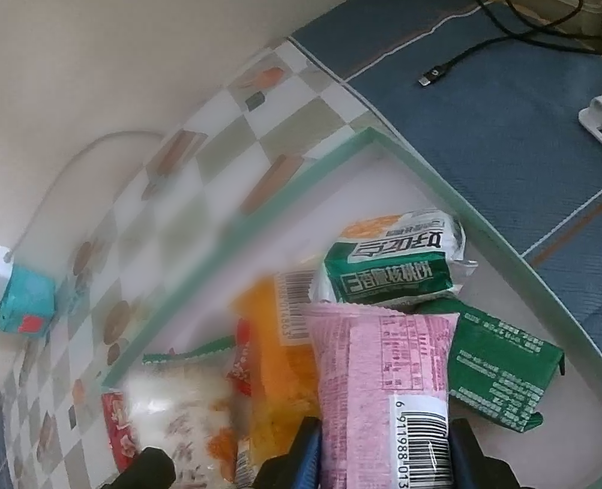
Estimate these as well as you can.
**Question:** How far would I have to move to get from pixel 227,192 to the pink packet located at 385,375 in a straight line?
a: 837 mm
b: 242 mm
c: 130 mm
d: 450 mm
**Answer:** b

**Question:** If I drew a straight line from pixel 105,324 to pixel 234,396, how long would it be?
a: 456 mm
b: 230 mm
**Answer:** b

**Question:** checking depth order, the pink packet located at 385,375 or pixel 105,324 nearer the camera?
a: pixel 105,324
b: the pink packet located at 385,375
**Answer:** b

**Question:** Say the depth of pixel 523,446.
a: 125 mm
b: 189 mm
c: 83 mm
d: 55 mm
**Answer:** a

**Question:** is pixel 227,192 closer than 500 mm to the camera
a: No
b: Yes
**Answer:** b

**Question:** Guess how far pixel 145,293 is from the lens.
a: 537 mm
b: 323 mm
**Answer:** b

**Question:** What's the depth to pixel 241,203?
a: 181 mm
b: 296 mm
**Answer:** b

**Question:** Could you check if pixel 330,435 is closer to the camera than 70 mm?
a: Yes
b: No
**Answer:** b

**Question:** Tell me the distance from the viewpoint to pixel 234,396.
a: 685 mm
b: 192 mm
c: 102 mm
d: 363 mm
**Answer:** b

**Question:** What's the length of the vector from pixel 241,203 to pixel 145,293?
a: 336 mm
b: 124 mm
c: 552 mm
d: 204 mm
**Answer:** b

